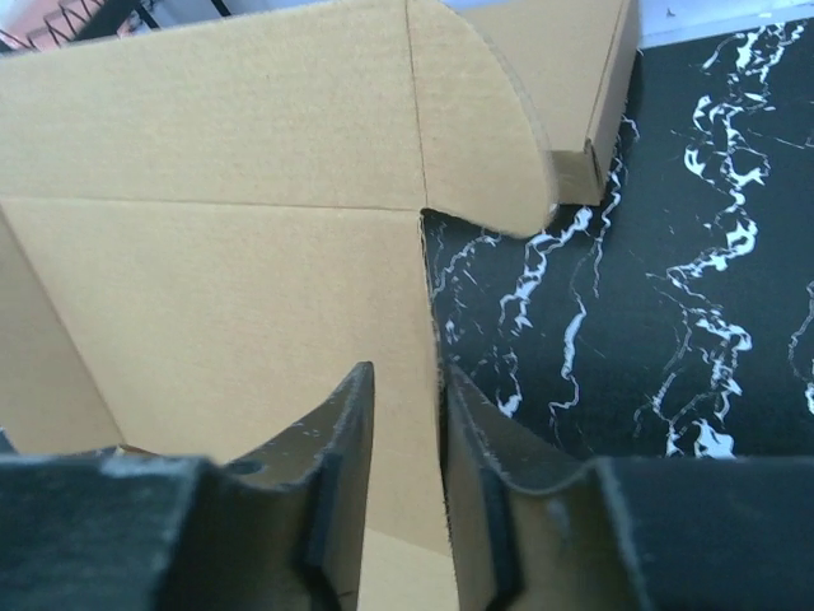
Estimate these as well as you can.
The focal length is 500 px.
L/R of the cardboard at pixel (x=569, y=50) w.r.t. gripper:
Right.
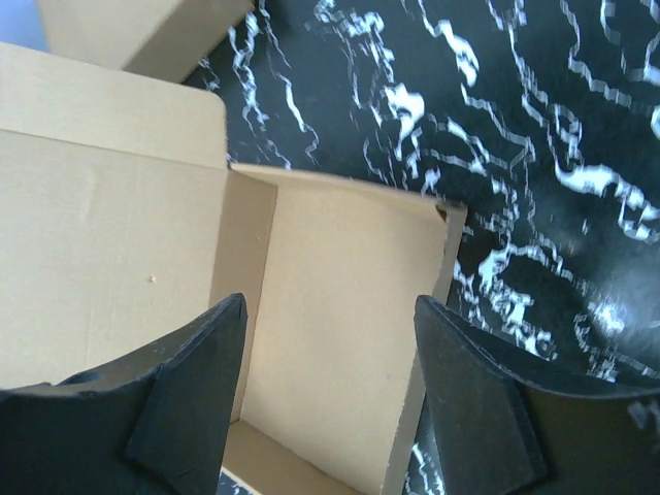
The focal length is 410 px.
L/R of the made-up cardboard box at pixel (x=131, y=229) w.r.t. gripper:
Left.
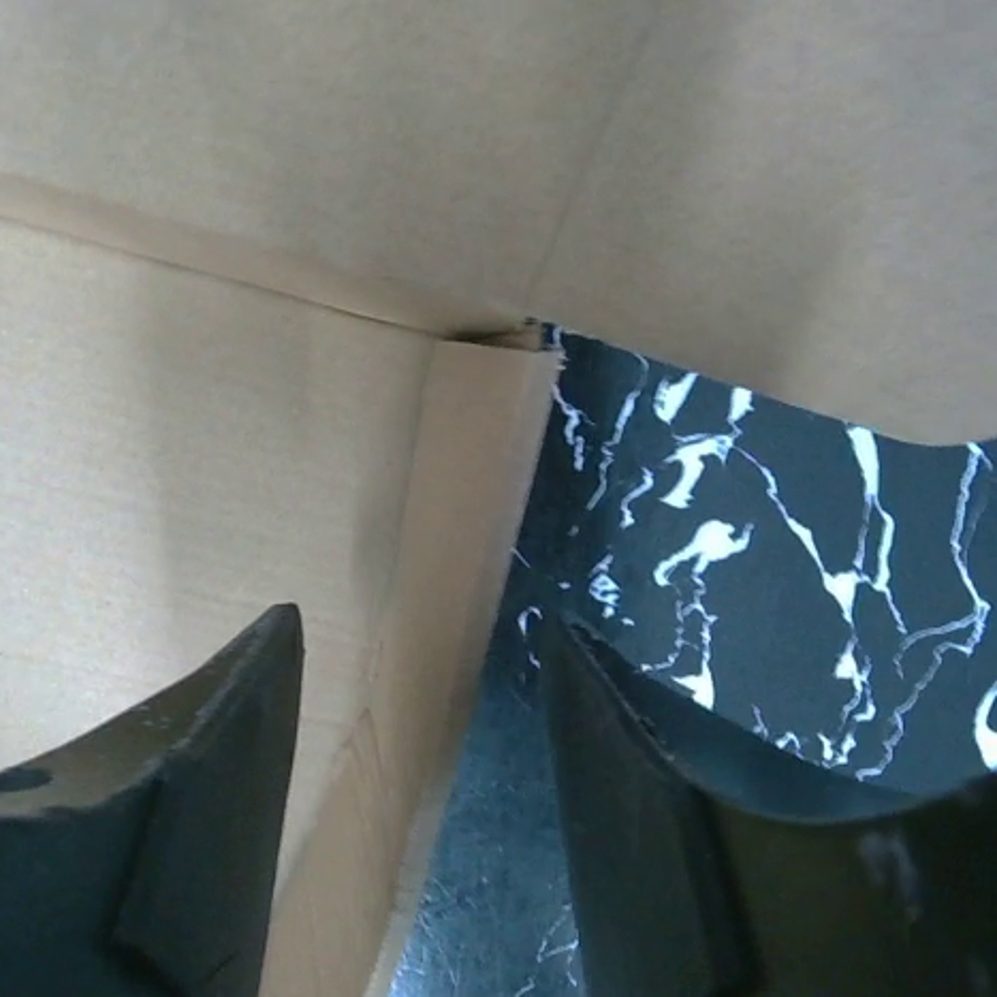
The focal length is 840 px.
L/R of the made-up cardboard box at pixel (x=137, y=344) w.r.t. gripper:
Left.
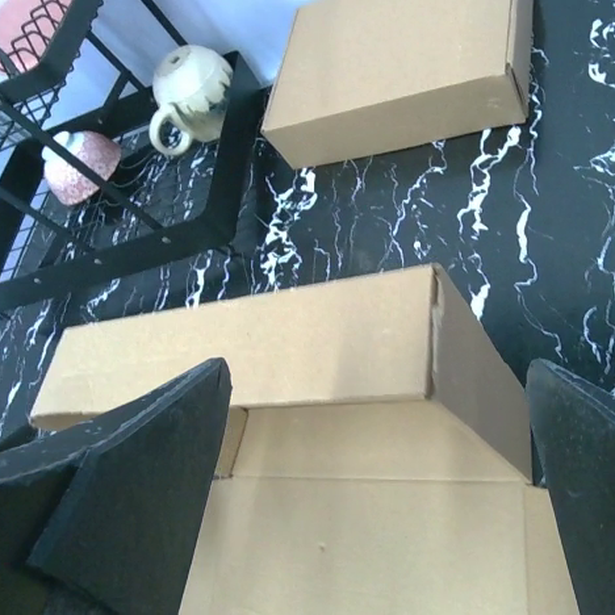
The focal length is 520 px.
L/R of the made-up cardboard box at pixel (x=393, y=66) w.r.t. gripper:
Right.
